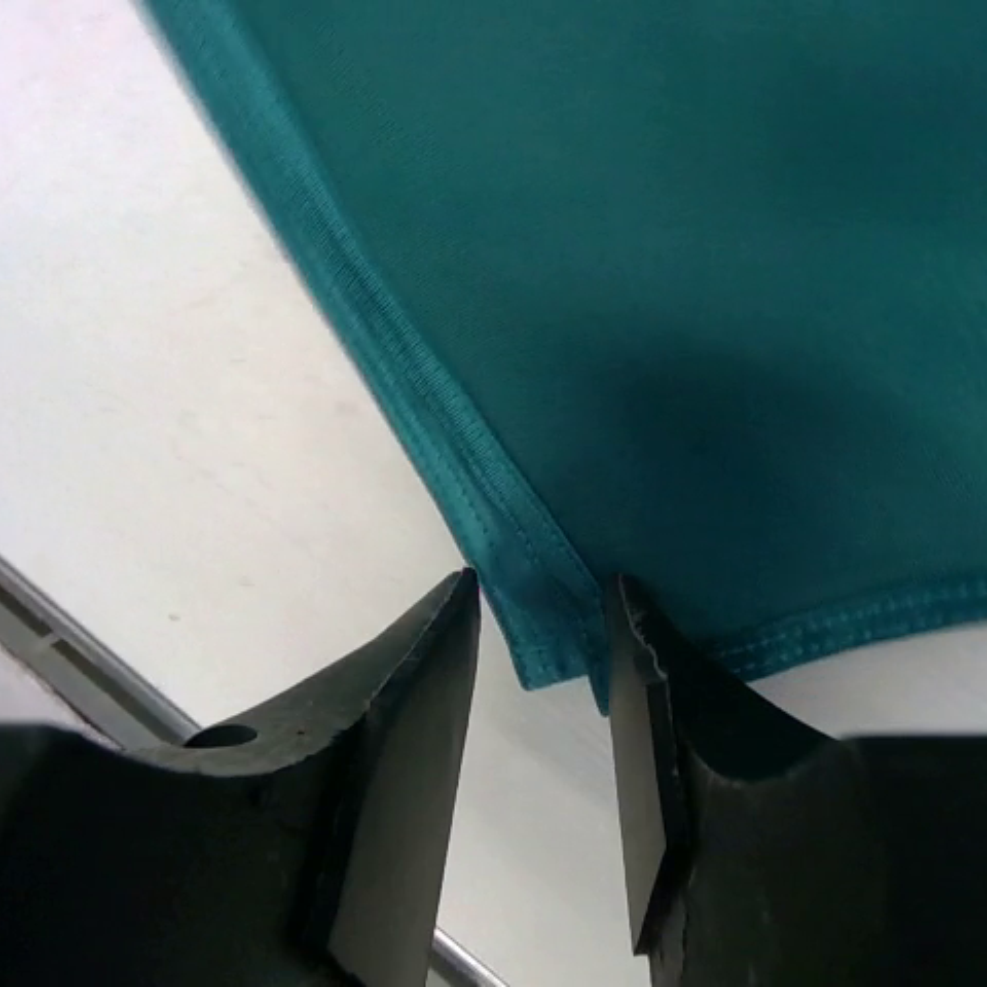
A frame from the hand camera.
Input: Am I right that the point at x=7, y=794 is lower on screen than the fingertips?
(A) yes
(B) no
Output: (A)
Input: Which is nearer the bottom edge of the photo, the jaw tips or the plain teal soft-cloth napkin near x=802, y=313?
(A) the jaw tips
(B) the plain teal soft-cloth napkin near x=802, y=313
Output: (A)
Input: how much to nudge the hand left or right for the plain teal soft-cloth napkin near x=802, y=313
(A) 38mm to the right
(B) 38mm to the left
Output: (A)
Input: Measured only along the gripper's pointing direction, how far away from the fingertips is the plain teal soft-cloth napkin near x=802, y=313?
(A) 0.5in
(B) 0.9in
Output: (A)
